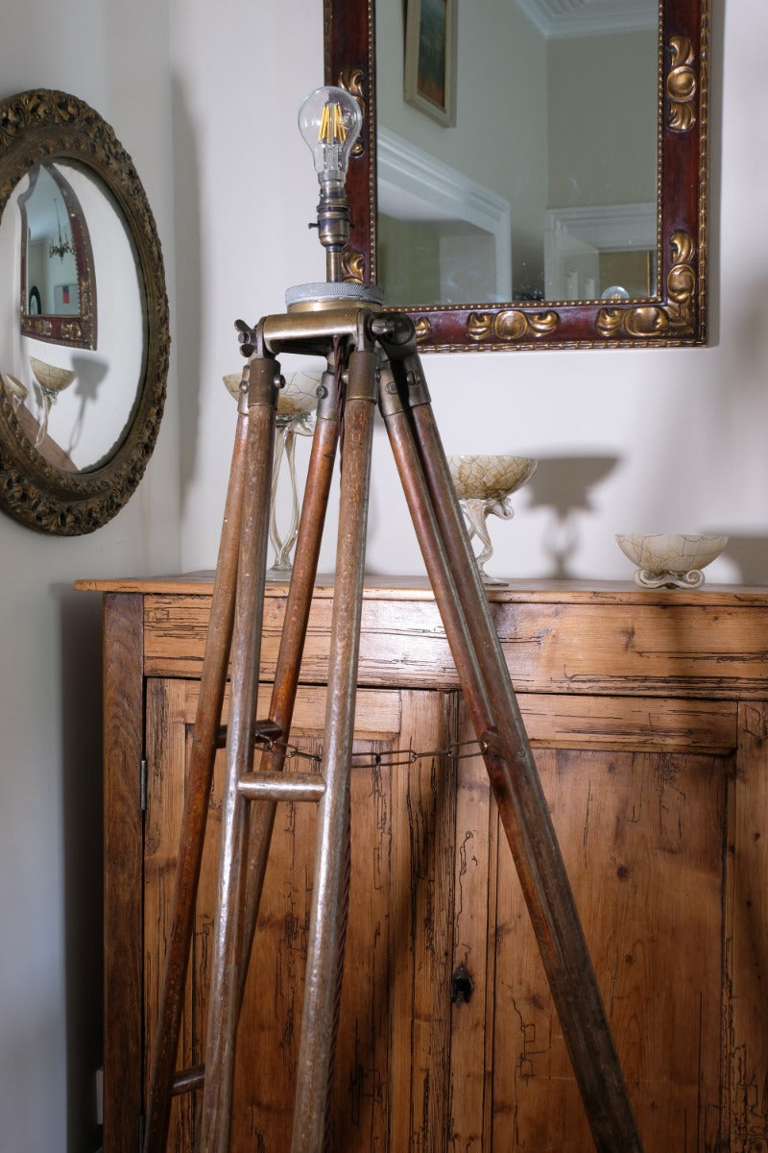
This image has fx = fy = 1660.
the light bulb at (330, 131) how wide
I need it in m.
The light bulb at (330, 131) has a width of 0.06 m.
Work out how long the light bulb at (330, 131) is. I need it in m.
Along its longest axis, the light bulb at (330, 131) measures 0.10 m.
